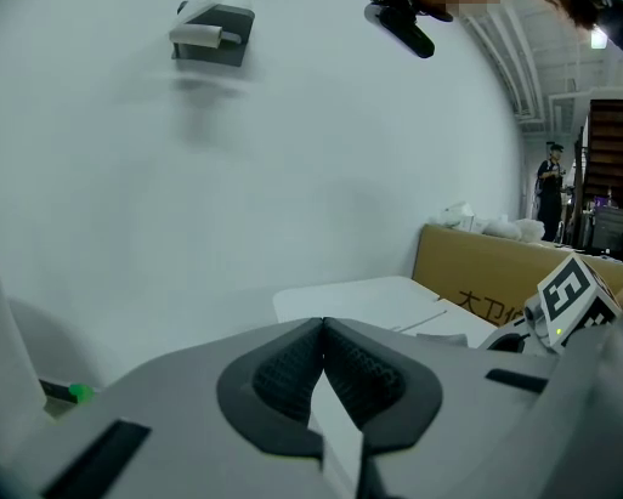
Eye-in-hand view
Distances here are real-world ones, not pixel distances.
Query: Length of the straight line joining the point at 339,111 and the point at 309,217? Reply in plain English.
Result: Close to 32.5 cm.
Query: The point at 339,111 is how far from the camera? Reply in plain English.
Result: Close to 43.4 cm.
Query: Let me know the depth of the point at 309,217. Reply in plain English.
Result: Its depth is about 49.6 cm.
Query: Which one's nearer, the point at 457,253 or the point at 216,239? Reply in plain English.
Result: The point at 216,239, by the look of it.
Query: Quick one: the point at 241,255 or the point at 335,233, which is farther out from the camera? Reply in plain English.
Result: The point at 335,233, it's more distant.
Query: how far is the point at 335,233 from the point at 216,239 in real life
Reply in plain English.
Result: Around 32.7 cm, point to point.
